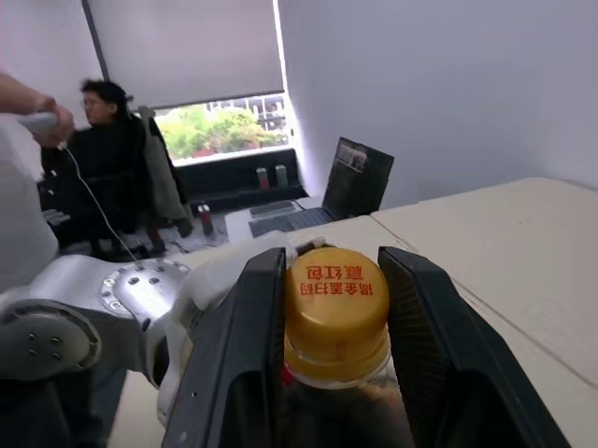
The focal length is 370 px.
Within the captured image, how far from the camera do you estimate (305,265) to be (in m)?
0.092

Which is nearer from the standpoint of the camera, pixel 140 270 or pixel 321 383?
pixel 321 383

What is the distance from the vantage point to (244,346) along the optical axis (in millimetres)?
62

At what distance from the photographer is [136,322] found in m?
0.205

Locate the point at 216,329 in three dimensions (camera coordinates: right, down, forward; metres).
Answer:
(-0.014, 0.019, 0.067)

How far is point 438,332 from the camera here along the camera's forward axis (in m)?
0.064

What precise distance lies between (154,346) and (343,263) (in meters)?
0.148

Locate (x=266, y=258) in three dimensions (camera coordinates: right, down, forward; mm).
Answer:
(-7, 8, 91)

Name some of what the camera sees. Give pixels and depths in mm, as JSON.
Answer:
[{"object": "yellow cap", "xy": [336, 297], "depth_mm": 83}]

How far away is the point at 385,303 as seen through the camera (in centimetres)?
8.4

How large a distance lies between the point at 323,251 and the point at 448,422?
47mm

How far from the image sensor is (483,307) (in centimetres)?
39.6

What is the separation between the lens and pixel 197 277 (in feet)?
0.503

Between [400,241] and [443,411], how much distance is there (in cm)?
52.4

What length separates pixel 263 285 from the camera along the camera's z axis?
0.076m

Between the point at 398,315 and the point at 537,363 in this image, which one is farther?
the point at 537,363
